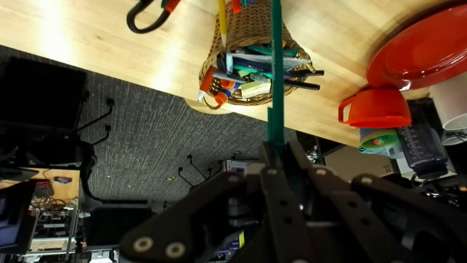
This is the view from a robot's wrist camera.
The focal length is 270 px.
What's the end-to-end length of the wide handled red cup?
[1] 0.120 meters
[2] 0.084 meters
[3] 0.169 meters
3
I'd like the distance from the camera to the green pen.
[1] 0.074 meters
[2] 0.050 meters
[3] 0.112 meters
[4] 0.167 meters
4
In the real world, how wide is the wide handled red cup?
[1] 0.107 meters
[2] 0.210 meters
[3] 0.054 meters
1
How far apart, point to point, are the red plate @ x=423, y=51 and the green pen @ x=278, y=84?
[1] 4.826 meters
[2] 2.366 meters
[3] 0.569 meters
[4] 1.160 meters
3
